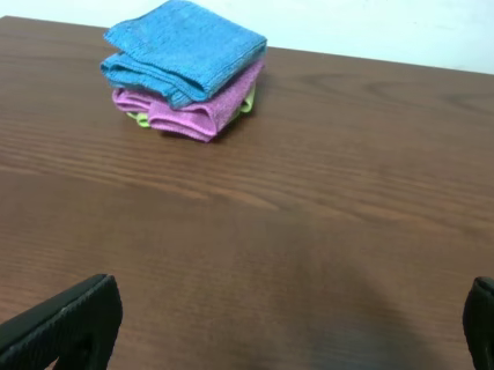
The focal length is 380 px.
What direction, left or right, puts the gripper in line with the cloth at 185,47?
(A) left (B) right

A

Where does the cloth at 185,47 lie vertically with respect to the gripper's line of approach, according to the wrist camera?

up 1.0 centimeters

